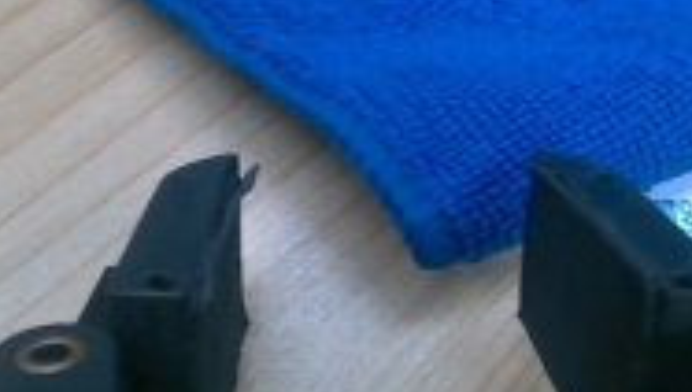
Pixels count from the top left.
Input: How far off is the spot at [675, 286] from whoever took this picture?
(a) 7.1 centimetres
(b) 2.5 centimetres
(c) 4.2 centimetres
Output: (a)
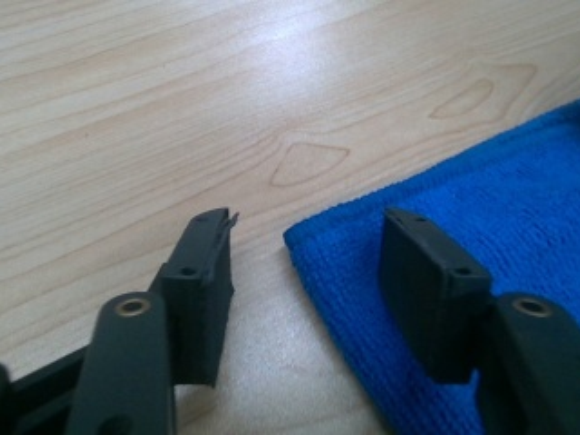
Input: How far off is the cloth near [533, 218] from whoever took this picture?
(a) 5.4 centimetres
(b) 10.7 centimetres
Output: (b)
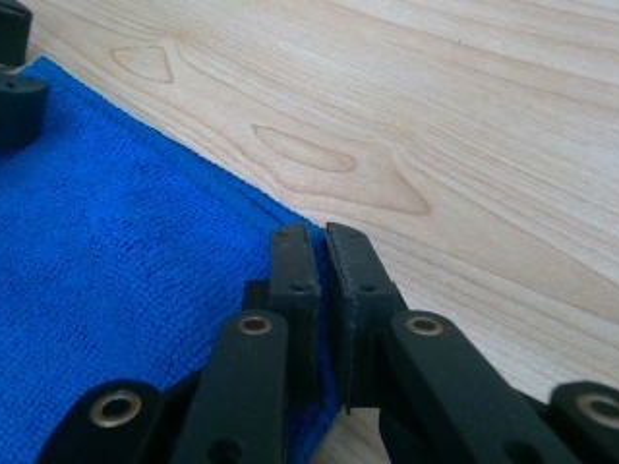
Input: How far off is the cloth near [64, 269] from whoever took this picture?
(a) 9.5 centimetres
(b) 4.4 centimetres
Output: (a)
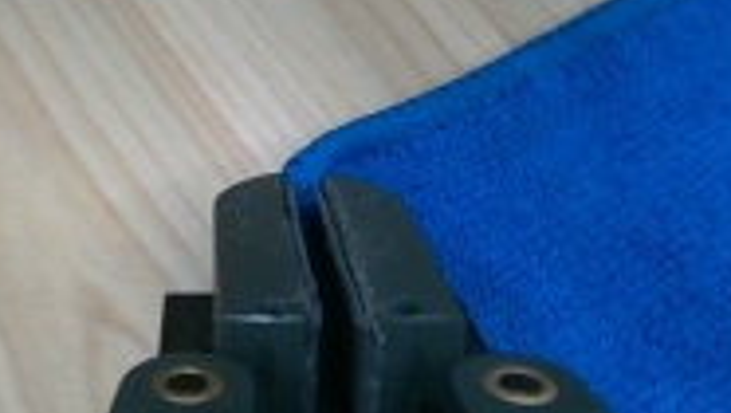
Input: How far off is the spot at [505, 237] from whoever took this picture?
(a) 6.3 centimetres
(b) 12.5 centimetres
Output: (b)
